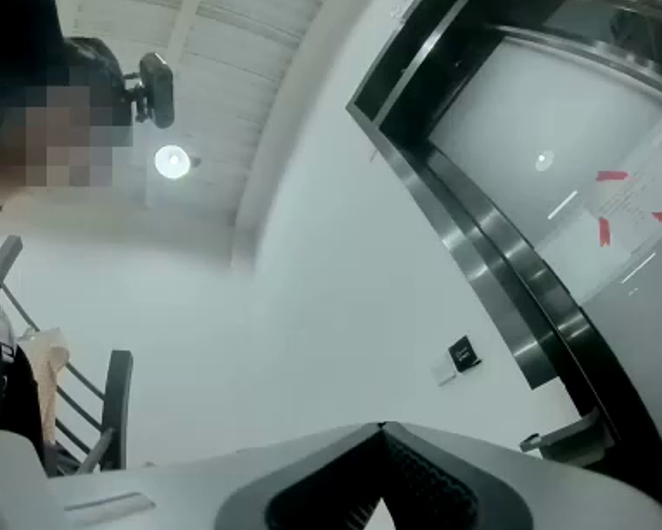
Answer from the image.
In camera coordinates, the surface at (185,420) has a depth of 2.82m.
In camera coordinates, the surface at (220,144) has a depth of 5.02m.
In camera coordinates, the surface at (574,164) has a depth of 0.63m.
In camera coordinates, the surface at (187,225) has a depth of 5.32m.
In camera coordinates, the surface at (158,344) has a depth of 3.42m.
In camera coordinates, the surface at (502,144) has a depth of 0.93m.
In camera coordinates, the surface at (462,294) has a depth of 0.78m.
